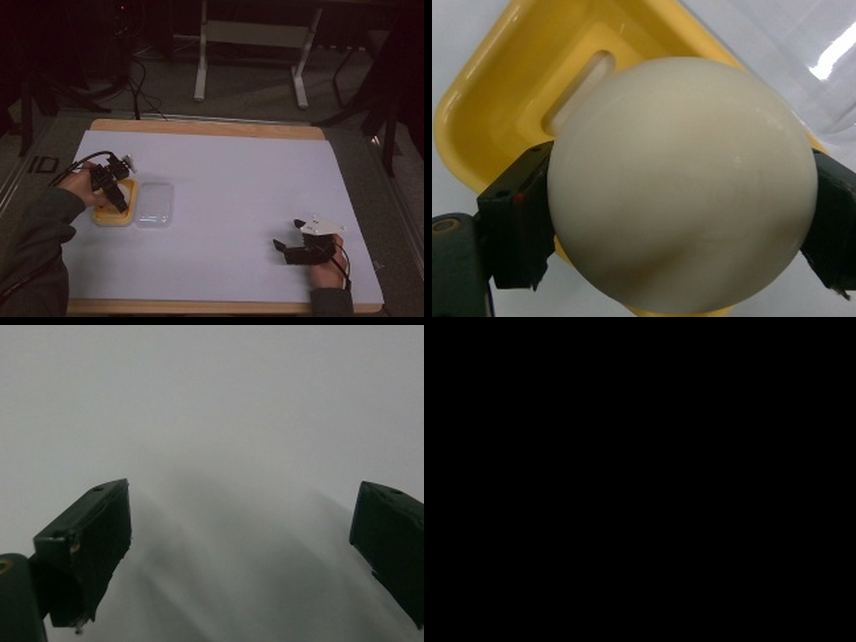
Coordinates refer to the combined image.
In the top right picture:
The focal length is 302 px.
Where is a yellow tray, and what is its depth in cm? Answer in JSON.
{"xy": [508, 73], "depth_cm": 10.8}
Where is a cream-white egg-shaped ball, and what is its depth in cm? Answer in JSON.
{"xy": [682, 186], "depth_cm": 6.5}
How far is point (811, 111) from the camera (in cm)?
13.3
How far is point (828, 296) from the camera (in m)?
0.157
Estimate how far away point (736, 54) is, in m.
0.127
